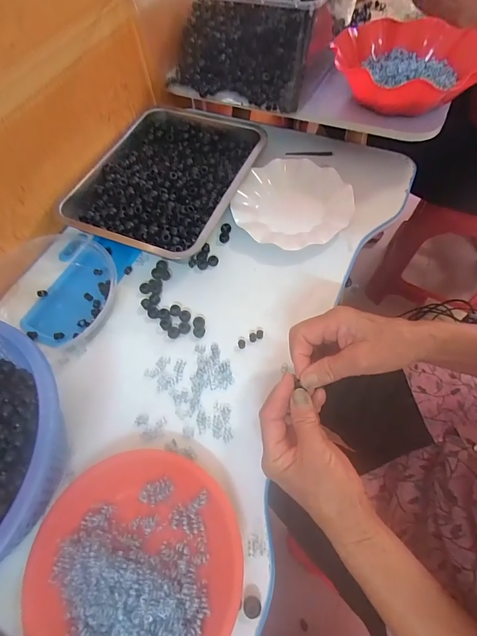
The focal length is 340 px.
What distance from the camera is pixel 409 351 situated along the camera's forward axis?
12.35 inches

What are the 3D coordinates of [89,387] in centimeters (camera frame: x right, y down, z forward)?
(-18.5, 8.7, 42.5)

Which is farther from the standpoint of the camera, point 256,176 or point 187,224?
point 256,176

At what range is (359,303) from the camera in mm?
1134

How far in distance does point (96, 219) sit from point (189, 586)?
49.0cm

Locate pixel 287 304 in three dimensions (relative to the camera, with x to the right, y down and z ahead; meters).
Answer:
(0.066, -0.018, 0.465)

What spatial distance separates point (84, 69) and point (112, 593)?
0.63m

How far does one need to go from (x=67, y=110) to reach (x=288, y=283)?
0.40 meters

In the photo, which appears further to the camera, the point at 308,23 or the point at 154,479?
the point at 308,23

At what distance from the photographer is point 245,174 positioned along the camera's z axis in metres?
0.55

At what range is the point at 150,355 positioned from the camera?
44.1cm

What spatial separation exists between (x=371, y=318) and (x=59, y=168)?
19.27 inches

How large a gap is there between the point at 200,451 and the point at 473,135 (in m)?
0.78

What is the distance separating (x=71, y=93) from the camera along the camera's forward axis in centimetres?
48.9

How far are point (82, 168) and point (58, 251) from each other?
0.14m

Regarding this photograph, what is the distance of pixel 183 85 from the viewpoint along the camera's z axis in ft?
1.97

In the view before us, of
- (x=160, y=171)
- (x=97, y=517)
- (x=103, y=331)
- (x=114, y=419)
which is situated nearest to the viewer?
(x=97, y=517)

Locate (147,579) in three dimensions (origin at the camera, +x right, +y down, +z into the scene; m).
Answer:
(-0.082, 0.234, 0.304)

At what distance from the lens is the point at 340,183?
0.55m

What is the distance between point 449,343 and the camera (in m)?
0.32

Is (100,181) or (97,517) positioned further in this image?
(100,181)

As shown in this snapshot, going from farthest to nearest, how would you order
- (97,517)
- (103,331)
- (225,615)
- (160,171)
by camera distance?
(160,171), (103,331), (97,517), (225,615)

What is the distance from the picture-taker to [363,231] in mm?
524
